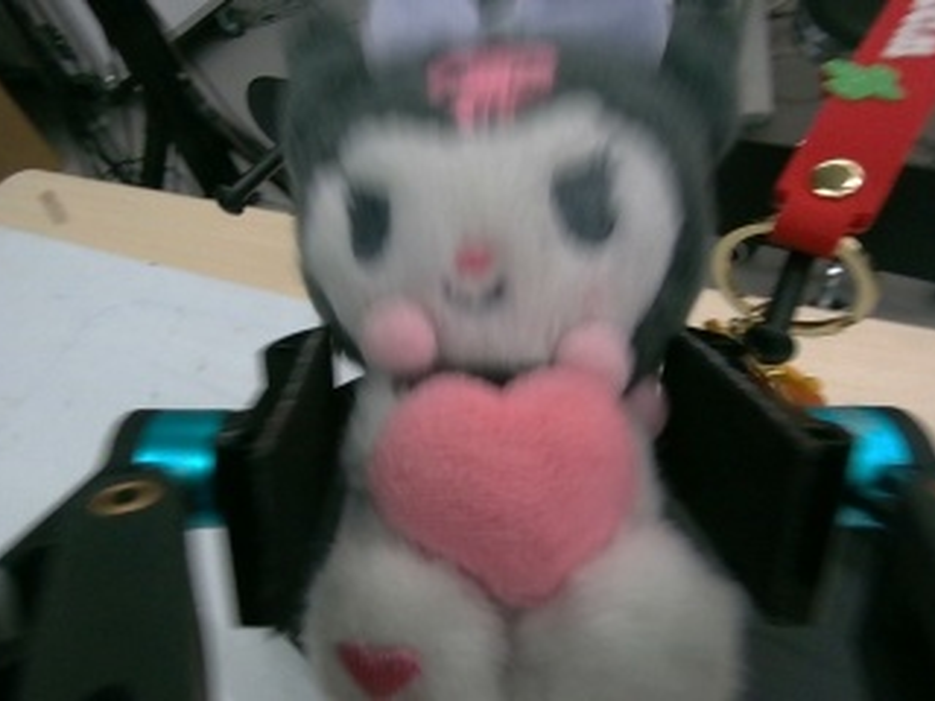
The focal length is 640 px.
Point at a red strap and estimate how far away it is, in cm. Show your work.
Position in the image: (886, 86)
Endpoints: (826, 84), (916, 138)
Apparent size = √((916 - 826)² + (138 - 84)²) = 105 px
Actual size ≈ 1.9 cm
Distance = focal length × actual size / apparent size = 640 × 1.9 / 105 = 11.6 cm
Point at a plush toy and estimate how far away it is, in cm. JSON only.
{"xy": [457, 281], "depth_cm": 8.1}
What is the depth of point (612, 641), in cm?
7.0
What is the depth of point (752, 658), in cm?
23.7
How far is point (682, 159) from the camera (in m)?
0.082
